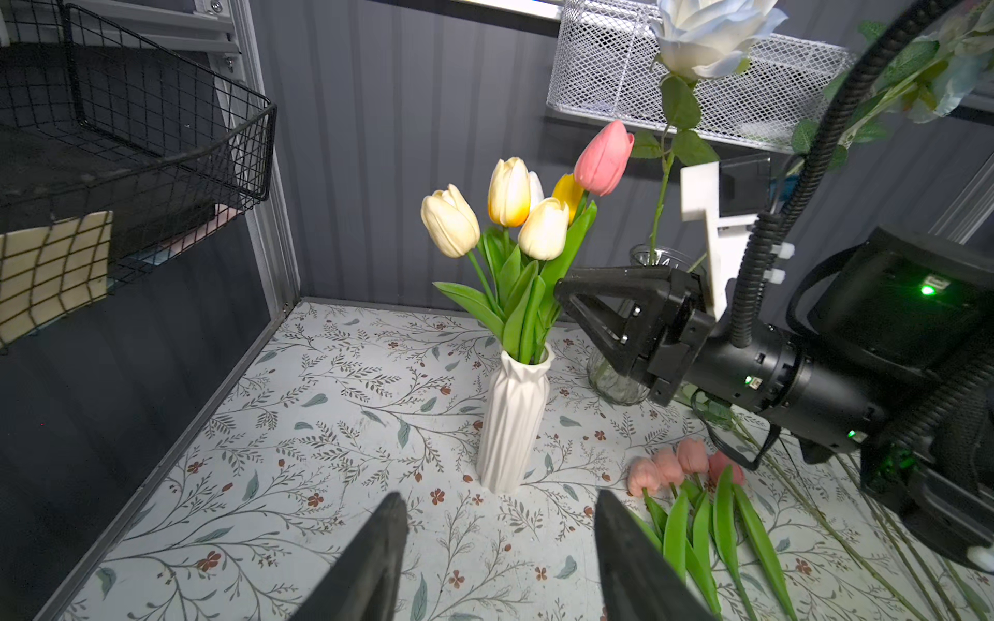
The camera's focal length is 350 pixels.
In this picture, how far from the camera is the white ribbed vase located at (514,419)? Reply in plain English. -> About 33.5 cm.
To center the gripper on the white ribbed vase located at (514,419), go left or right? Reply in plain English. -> Right, judging by the image.
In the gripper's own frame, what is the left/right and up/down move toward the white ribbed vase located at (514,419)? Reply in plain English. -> Move 1.7 cm to the right and 15.2 cm down.
